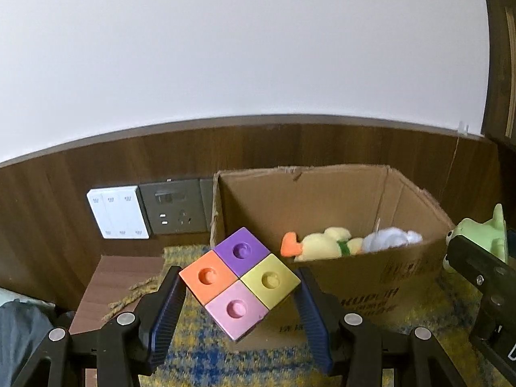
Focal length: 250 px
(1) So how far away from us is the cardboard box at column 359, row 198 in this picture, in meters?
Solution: 0.310 meters.
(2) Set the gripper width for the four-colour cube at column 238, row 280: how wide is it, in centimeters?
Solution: 3.9 centimeters.
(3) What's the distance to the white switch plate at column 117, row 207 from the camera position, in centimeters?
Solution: 33.5 centimeters.
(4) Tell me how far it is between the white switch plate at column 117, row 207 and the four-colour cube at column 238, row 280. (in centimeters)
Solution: 29.2 centimeters.
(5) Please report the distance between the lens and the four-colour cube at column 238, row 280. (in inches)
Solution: 4.2 inches.
